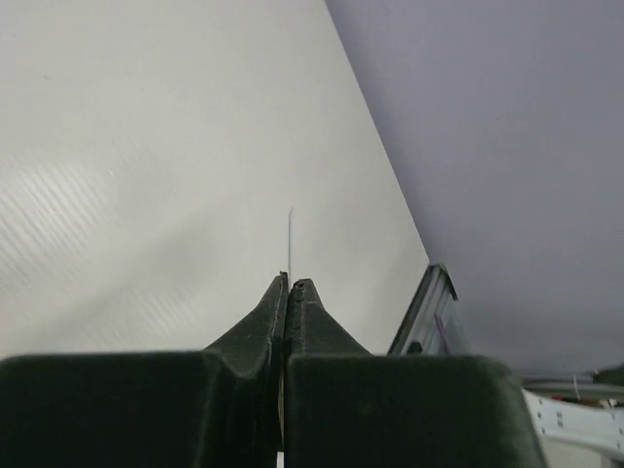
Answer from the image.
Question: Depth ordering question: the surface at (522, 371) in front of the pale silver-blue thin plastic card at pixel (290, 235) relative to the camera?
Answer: No.

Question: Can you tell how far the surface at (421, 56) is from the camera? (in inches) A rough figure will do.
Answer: 24 inches from the camera.

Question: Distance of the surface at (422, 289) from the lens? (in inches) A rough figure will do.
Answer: I'd say 28 inches.

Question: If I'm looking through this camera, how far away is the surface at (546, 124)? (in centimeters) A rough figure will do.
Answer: That's 56 centimeters.

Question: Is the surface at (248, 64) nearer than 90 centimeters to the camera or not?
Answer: Yes.

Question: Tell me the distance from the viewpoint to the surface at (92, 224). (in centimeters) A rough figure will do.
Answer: The surface at (92, 224) sits about 27 centimeters away.

